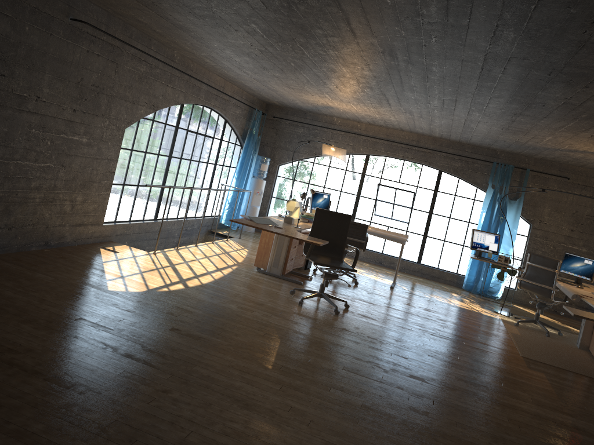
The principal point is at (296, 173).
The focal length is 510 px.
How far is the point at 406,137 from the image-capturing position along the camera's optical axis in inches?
372

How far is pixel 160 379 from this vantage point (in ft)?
9.81

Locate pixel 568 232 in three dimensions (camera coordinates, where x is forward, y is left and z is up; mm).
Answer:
(8629, -4580, -1000)

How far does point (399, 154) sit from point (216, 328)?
6.14 m

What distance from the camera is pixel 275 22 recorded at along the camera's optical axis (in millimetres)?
4221

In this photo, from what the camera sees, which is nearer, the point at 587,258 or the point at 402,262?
the point at 587,258

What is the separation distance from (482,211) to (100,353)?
7.26m

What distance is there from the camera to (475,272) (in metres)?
8.82

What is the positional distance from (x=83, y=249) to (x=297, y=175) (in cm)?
3019

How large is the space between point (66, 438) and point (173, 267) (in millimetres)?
3450

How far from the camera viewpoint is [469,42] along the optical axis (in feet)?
11.7

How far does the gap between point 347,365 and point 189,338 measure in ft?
3.99

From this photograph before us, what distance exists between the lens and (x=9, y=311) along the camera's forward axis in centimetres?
345

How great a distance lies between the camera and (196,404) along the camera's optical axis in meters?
2.80

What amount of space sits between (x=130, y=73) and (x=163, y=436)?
4.40 meters

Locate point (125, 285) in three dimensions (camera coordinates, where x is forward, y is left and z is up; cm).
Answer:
(463, 155, -102)

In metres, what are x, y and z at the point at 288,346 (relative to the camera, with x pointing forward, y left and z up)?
(4.05, 0.07, -1.37)

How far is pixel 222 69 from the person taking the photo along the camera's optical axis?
7228 mm

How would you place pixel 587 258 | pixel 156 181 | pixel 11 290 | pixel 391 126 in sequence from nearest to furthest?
pixel 11 290 → pixel 587 258 → pixel 391 126 → pixel 156 181

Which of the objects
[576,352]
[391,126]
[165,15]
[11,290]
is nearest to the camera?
[11,290]

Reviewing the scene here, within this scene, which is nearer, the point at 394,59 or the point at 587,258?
the point at 394,59

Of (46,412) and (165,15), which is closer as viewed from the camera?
(46,412)

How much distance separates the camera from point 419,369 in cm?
422
